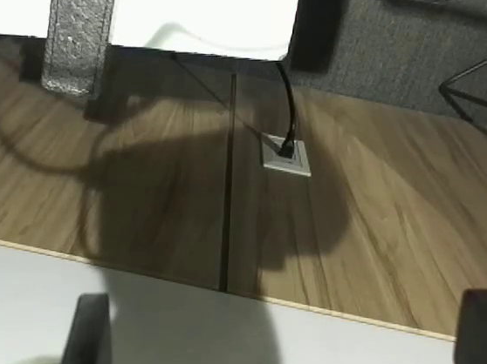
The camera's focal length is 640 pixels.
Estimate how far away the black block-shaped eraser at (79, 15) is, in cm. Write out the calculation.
Physical span: about 5.0 cm
Edges: (50, 12), (110, 19)
Span in pixels = sqrt((110 - 50)^2 + (19 - 12)^2) = 60 px
Distance from the camera = focal length * physical span / span in pixels = 640 * 5.0 / 60 = 53.3 cm
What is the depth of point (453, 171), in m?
1.144
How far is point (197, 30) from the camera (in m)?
0.517
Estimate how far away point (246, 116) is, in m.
1.220
